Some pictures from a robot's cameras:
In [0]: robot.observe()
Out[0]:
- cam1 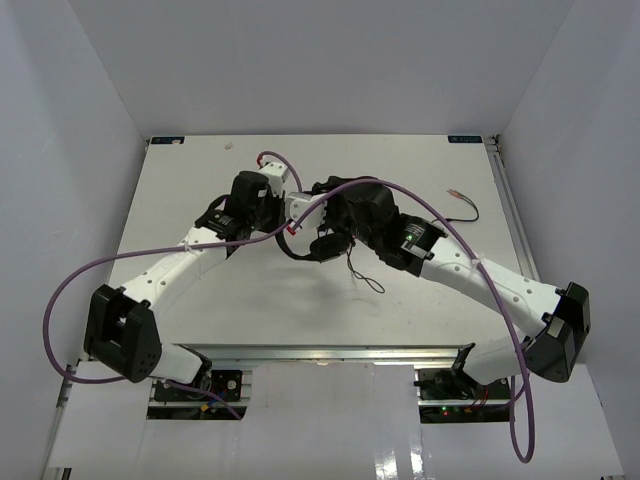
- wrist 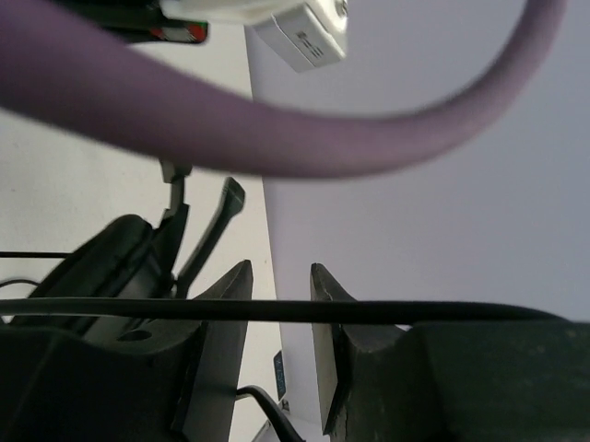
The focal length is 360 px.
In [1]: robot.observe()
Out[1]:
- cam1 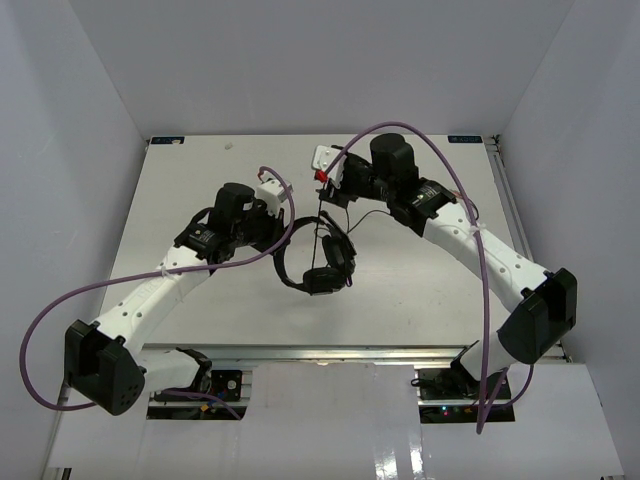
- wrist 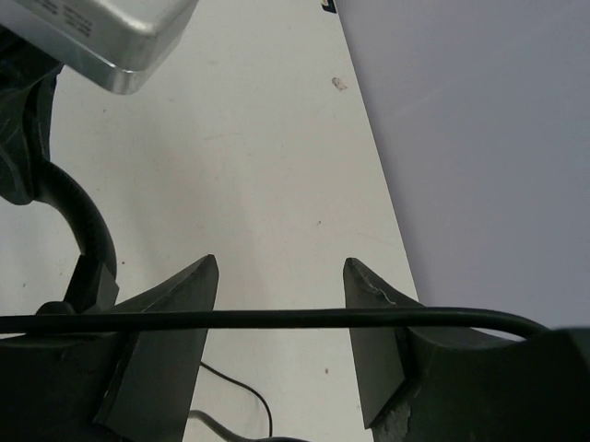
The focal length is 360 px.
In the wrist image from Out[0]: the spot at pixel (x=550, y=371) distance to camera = 3.1cm
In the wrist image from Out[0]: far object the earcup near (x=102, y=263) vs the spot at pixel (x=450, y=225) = the spot at pixel (x=450, y=225)
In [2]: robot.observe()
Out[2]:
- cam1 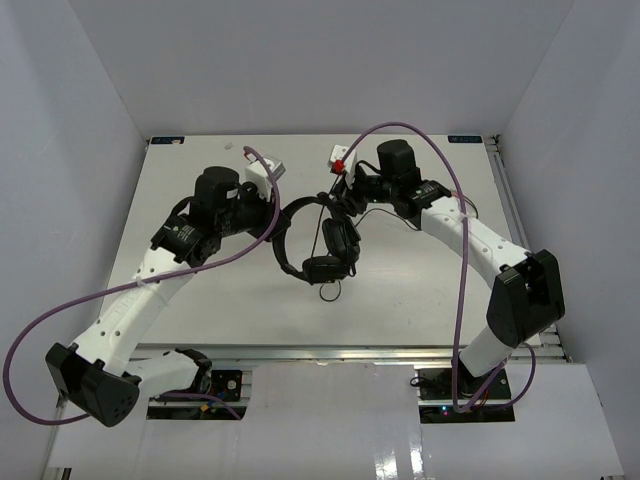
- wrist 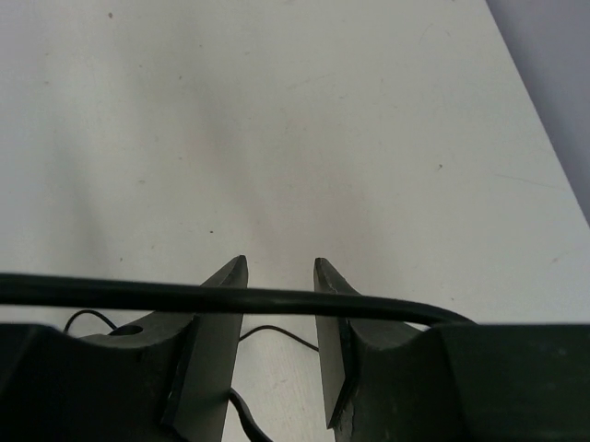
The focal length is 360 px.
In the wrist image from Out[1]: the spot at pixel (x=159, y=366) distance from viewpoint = 8.5cm
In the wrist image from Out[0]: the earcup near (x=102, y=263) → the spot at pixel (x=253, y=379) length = 57.2cm
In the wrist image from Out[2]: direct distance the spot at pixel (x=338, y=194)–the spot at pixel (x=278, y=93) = 13.4cm
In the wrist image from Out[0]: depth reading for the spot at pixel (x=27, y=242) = 33.3cm
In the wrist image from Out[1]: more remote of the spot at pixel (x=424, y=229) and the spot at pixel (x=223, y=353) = the spot at pixel (x=424, y=229)
